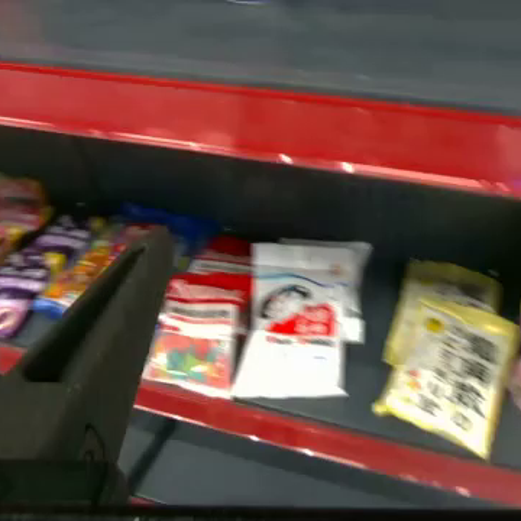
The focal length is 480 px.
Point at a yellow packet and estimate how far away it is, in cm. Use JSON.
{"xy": [447, 384], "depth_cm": 57.5}
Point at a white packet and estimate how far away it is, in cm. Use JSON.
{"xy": [293, 361], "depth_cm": 60.1}
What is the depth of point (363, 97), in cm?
25.7
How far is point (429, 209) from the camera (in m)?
0.667
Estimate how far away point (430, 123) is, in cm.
25.2
